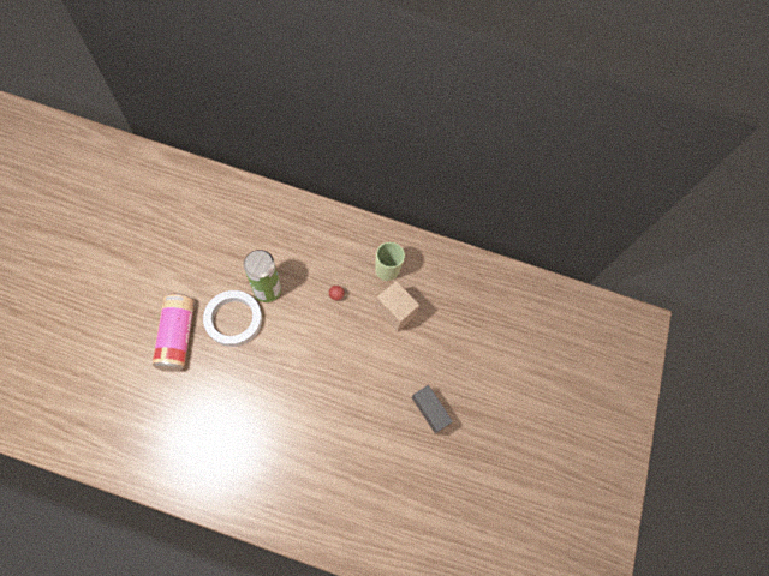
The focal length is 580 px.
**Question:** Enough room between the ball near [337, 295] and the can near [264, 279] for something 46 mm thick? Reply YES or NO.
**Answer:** YES

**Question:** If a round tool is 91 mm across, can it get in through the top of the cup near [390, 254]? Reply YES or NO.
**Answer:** NO

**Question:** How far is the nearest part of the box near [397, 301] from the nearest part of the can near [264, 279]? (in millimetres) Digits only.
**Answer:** 183

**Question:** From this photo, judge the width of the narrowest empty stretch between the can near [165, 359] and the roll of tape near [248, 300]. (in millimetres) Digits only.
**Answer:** 21

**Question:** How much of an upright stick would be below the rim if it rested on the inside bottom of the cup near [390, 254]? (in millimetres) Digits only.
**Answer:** 71

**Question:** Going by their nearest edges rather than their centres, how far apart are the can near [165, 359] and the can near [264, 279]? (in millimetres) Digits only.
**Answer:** 107

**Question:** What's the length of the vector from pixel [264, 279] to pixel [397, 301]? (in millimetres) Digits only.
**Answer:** 240

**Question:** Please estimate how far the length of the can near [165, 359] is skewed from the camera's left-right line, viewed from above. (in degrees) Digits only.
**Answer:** 88

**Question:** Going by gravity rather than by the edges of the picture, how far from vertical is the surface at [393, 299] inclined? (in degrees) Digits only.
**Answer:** 90

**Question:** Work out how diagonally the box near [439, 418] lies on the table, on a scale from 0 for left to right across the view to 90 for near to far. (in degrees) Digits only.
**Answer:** 57

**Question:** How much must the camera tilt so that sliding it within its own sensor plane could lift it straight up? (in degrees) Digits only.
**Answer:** 68

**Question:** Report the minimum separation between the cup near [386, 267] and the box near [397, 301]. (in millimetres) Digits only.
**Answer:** 24

